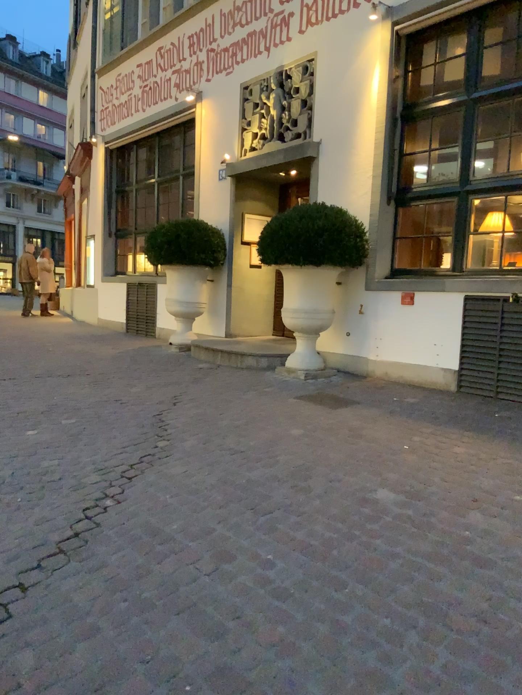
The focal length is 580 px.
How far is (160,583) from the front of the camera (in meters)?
2.20

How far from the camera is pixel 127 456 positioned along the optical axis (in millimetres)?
3568

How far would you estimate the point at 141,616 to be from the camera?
2.01m

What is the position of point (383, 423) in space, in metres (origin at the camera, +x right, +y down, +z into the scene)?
(0.88, 0.60, 4.11)

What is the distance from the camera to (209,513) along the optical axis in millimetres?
2768

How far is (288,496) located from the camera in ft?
9.59

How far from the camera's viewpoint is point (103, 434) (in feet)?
13.1

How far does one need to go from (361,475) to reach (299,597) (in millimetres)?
1194

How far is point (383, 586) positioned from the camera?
2121 millimetres

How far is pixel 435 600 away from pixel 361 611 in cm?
27

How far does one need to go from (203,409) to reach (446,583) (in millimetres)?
2684

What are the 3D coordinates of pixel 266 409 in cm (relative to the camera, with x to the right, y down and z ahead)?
(5, 55, 453)

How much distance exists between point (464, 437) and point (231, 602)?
226 centimetres

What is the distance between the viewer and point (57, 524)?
8.84ft

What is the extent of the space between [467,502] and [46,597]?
1.92 metres

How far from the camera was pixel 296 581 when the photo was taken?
217 centimetres

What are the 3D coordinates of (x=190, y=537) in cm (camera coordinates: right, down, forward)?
(-31, 87, 254)
